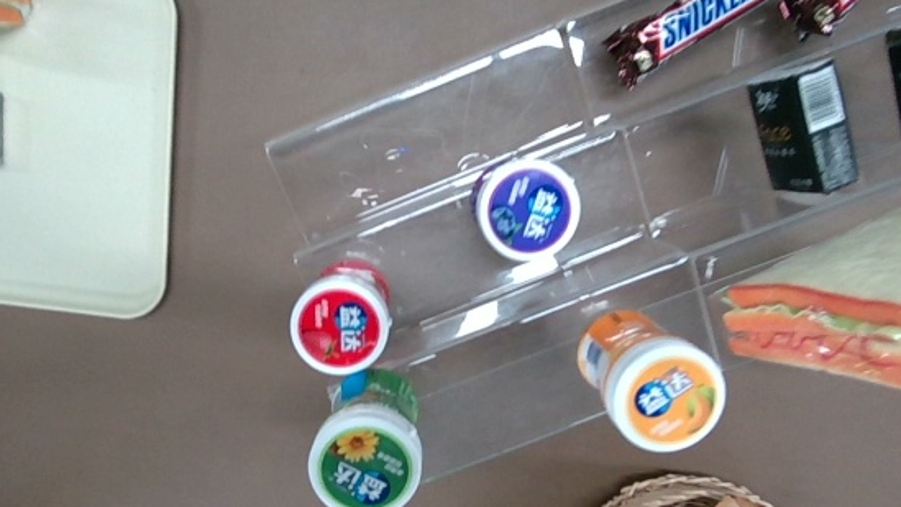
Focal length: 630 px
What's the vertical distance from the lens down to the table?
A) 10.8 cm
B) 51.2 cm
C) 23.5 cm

B

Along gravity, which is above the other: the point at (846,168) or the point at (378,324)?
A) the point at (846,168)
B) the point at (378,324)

B

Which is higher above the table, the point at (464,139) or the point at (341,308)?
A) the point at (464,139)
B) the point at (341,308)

B

